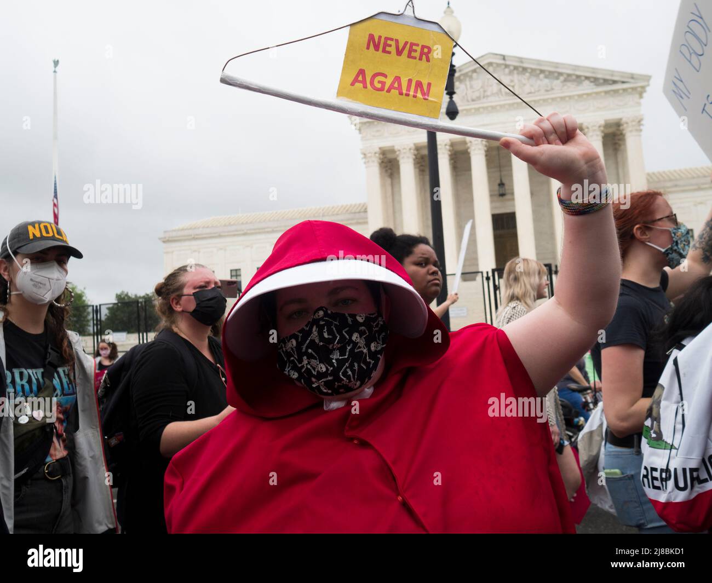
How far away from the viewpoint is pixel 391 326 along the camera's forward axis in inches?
76.7

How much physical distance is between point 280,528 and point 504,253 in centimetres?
4382

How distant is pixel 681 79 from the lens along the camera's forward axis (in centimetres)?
224

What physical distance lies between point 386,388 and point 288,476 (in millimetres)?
376

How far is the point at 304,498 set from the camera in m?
1.64

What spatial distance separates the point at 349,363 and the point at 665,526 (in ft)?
6.04

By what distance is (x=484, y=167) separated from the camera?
38594 mm

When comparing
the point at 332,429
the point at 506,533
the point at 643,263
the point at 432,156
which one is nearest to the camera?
the point at 506,533

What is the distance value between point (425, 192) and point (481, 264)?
777cm

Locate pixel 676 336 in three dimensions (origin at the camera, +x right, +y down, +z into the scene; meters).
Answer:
(1.19, 0.17, 2.22)

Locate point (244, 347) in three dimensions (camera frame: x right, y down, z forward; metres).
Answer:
(-0.37, 0.18, 1.98)

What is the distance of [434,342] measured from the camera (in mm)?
1794

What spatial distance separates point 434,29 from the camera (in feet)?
5.79

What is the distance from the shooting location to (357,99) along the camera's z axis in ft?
5.48

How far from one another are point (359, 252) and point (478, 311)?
21.4m

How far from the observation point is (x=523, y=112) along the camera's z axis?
3725cm

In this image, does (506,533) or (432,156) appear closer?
(506,533)

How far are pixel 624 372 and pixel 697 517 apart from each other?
878mm

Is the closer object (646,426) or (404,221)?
(646,426)

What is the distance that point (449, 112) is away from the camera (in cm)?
874

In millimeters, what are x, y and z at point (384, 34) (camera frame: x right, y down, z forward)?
(81, -736, 1713)

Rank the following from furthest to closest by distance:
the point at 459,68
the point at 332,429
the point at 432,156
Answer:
1. the point at 459,68
2. the point at 432,156
3. the point at 332,429

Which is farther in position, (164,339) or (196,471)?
(164,339)
